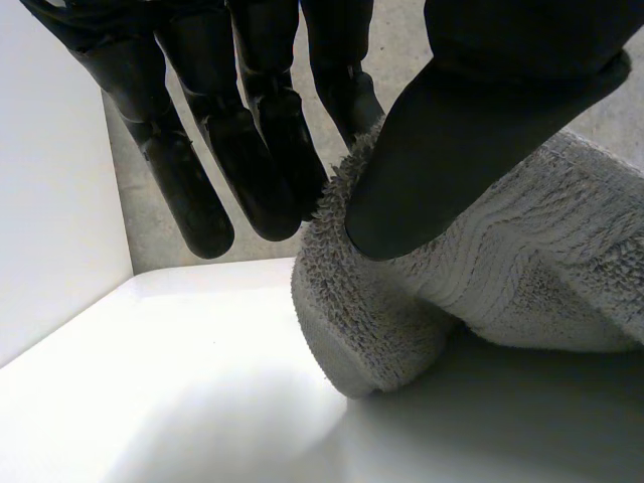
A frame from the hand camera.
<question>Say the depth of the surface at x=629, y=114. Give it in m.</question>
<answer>0.647 m or so.</answer>
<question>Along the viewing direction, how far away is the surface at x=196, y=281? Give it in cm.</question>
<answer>The camera is 55.7 cm from the surface at x=196, y=281.</answer>
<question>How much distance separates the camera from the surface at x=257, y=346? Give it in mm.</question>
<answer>Roughly 328 mm from the viewpoint.</answer>
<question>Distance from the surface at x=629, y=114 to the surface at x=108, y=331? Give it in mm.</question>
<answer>Straight line: 824 mm.</answer>
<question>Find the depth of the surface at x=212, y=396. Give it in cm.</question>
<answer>The camera is 26.0 cm from the surface at x=212, y=396.</answer>
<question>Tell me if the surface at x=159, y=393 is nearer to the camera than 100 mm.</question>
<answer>no</answer>
